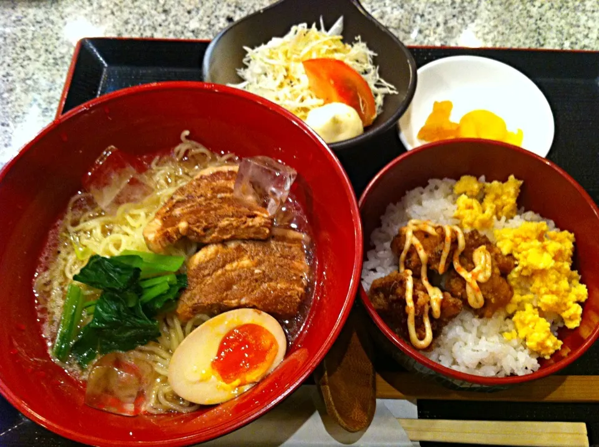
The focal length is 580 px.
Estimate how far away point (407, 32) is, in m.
0.454
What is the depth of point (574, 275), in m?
0.339
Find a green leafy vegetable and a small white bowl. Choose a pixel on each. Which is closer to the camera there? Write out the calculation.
Green leafy vegetable: pixel (126, 301), depth ~ 29.0 cm
Small white bowl: pixel (480, 95), depth ~ 42.7 cm
Compare the depths: 29.0 < 42.7
Closer to the camera: green leafy vegetable
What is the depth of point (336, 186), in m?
0.299
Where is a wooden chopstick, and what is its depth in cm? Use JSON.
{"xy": [497, 432], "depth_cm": 32.0}
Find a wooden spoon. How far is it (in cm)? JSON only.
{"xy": [349, 376], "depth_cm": 31.9}
